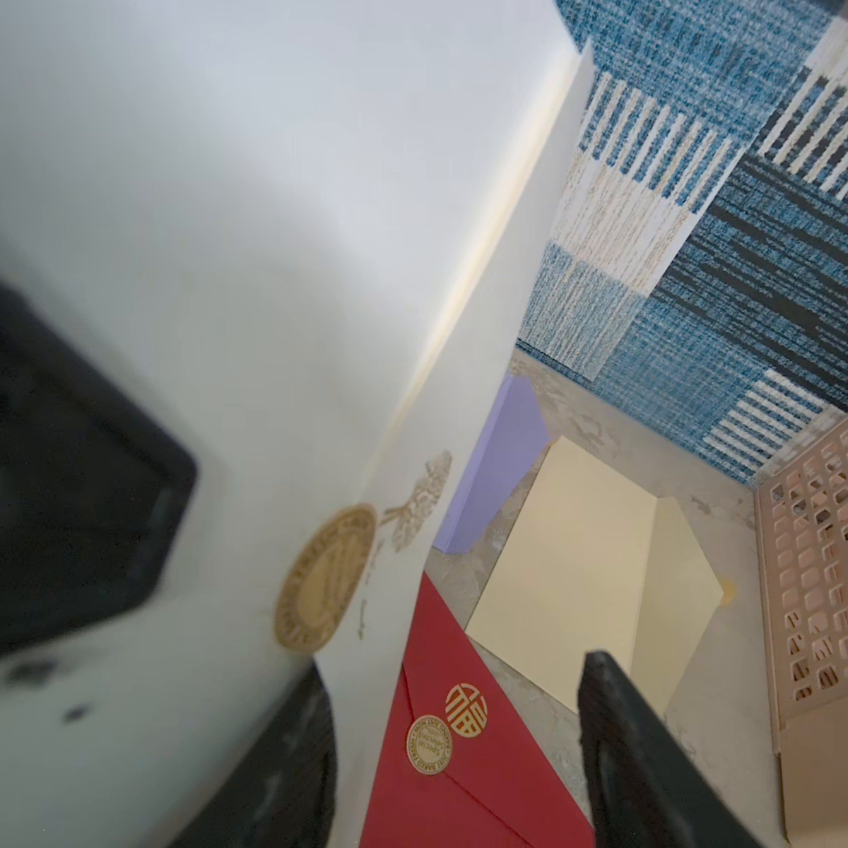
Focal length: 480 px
In the camera image, is it false that the cream envelope at (601,578) isn't on the round gold seal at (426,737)'s right?
1. no
2. yes
2.
Sorting items by how far they are from the camera, closest first, does the round gold seal come after the cream envelope at (601,578)?
1. yes
2. no
2.
If something were placed exactly halfway between the round gold seal and the cream envelope at (601,578), would it appear to the left of the round gold seal?
1. no
2. yes
1.
